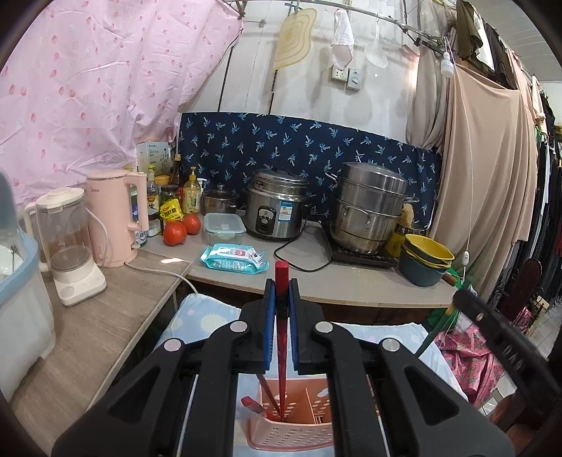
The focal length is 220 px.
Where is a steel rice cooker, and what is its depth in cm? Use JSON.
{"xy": [278, 207], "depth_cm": 80.4}
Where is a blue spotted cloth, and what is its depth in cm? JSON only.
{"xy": [227, 146], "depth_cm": 102.3}
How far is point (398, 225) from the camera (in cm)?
89.5
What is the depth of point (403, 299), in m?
0.606
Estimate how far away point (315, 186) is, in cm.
107.3
